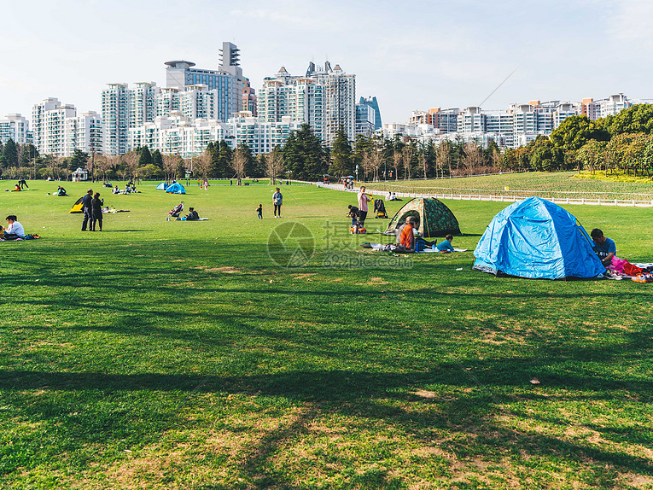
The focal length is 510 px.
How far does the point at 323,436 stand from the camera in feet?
15.1

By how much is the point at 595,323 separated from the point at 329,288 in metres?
5.03

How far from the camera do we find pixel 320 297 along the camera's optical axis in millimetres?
9866

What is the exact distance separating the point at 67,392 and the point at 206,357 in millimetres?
1629

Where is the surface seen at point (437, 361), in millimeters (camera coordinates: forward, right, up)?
(6401, 1403, -1471)

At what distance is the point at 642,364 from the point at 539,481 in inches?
130

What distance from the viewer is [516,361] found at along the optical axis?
21.0 ft

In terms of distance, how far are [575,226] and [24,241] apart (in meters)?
18.3

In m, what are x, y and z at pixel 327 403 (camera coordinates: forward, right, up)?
(5.25, 0.01, -1.63)

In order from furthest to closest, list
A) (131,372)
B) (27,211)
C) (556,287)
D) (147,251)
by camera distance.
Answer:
1. (27,211)
2. (147,251)
3. (556,287)
4. (131,372)

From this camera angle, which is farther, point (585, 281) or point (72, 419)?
point (585, 281)

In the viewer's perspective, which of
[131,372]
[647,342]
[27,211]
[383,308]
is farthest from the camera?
[27,211]

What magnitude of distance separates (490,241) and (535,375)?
23.0 ft

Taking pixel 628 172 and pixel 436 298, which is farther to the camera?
pixel 628 172

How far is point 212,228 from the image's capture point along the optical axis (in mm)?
24349

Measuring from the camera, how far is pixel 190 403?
529 centimetres

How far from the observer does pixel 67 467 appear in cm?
415

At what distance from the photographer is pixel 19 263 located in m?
13.1

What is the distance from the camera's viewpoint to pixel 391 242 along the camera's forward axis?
18208 millimetres

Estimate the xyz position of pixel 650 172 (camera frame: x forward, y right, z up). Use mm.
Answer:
(74188, 47907, 10676)

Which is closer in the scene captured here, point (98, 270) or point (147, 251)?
point (98, 270)

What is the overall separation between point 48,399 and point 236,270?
7.43 m

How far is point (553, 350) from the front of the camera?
6.84 metres
